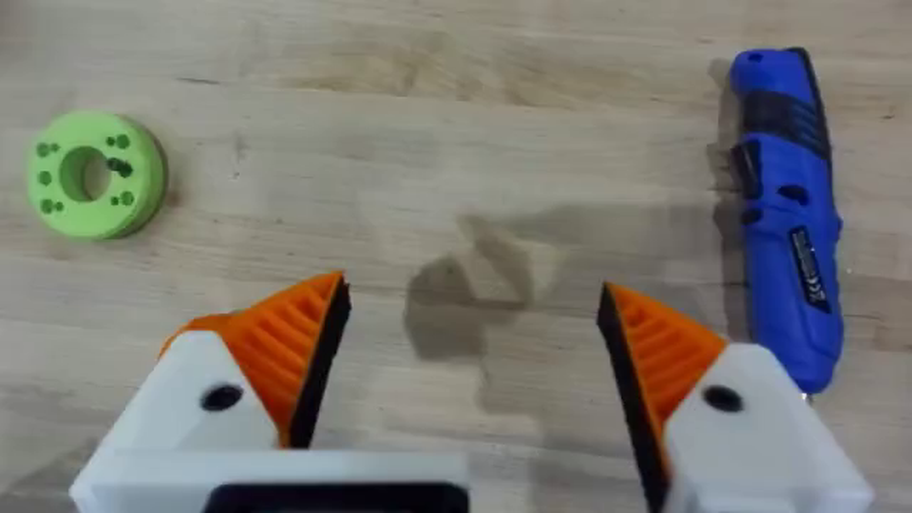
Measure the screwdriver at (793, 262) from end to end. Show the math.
Actual size ≈ 20.2 cm
Edge pixels: (770, 49), (808, 392)
Apparent size = √((808 - 770)² + (392 - 49)²) = 345 px
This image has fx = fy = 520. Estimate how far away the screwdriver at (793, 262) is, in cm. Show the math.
Depth = focal length · actual size / apparent size = 520 · 20.2 / 345 = 30.4 cm
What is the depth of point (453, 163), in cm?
35.4
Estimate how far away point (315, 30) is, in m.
0.362
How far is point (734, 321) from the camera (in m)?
0.340
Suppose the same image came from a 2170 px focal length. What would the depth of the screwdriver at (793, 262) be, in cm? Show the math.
Depth = focal length · actual size / apparent size = 2170 · 20.2 / 345 = 127.1 cm
